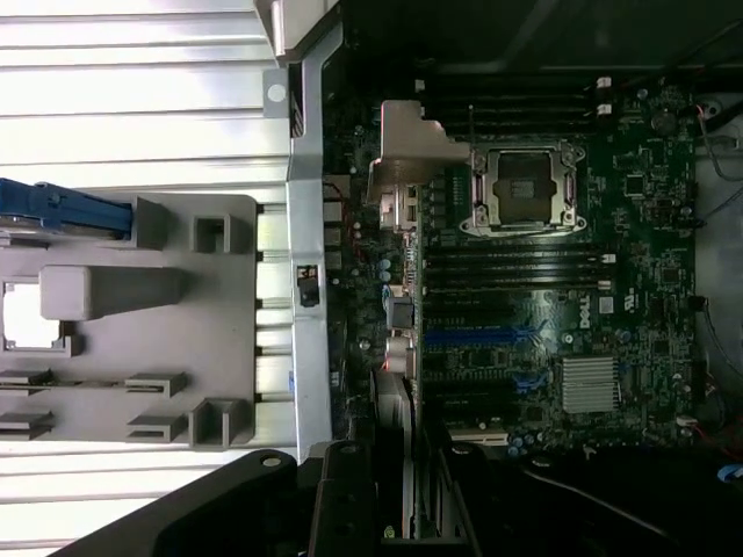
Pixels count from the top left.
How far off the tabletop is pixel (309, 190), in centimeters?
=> 16.4cm
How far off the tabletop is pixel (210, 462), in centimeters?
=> 0.0cm
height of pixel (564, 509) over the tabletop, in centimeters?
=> 28.6cm
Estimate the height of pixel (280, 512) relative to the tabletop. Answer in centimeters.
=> 28.3cm
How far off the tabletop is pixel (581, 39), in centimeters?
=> 6.1cm
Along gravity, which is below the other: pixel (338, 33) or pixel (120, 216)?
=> pixel (120, 216)
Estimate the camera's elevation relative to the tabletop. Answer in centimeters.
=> 37.8cm
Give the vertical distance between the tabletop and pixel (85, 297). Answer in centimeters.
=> 14.4cm
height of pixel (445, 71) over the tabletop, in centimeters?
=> 1.9cm
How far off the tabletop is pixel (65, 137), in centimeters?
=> 0.0cm
